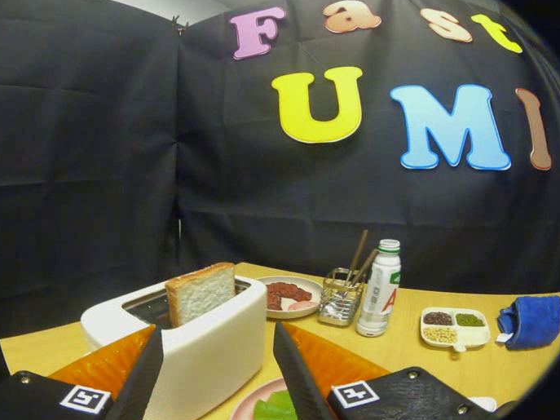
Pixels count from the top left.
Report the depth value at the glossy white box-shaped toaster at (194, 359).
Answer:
19.6 centimeters.
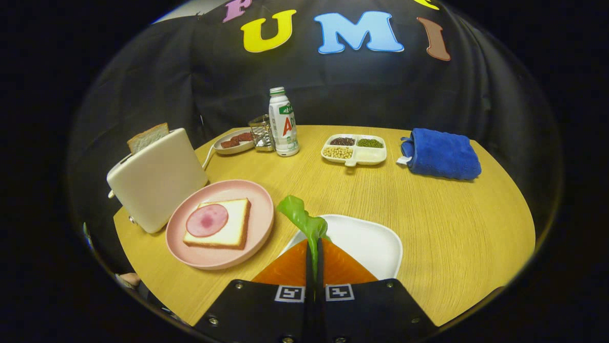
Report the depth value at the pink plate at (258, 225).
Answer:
23.7 centimeters.
